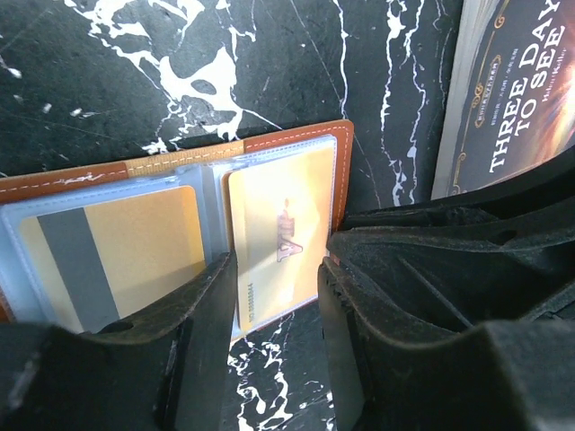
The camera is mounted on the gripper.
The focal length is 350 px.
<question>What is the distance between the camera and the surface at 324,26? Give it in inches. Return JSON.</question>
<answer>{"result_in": 5.6}</answer>
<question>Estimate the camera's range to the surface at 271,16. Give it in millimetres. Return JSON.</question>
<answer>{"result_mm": 129}</answer>
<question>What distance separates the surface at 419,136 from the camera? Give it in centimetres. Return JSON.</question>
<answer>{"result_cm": 19.8}</answer>
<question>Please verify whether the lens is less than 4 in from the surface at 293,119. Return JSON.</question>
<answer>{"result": false}</answer>
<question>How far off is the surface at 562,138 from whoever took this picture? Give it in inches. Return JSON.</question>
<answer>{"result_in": 10.6}</answer>
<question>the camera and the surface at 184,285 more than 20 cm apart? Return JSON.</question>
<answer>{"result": false}</answer>
